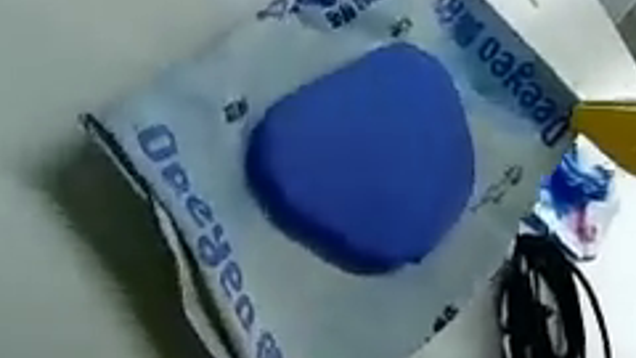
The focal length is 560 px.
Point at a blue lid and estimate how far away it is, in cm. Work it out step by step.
Pixel: (361, 160)
Opposite edges: (323, 79), (414, 261)
Size in the image = √((414 − 323)² + (261 − 79)²) = 203 px
Physical size ≈ 7.1 cm
Depth = focal length × physical size ÷ size in the image = 560 × 7.1 ÷ 203 = 19.6 cm
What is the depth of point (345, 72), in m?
0.20
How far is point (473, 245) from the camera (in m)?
0.20
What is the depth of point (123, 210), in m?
0.14
